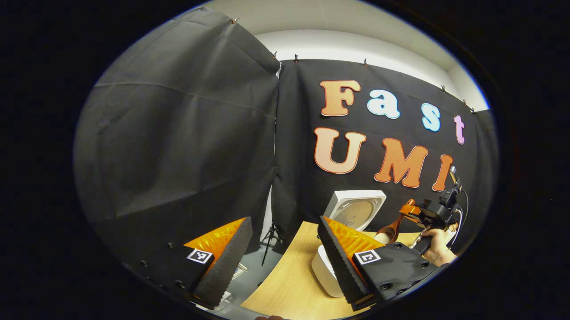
Looking at this photo, is the point at (227, 236) or the point at (301, 83) farther from where the picture was taken? Reply in plain English.
Between the point at (227, 236) and the point at (301, 83), the greater distance from the camera belongs to the point at (301, 83).
How far off is the point at (227, 236) from the point at (266, 208), in millimeters? Reply in plain English.
The straight-line distance between the point at (266, 208) and the point at (227, 236) is 1235 mm.
How far apart, point to point, are the point at (315, 134) and the point at (391, 99), in millimeters? Reply in plain English.
The direct distance between the point at (315, 134) and the point at (391, 99) works out to 698 mm.
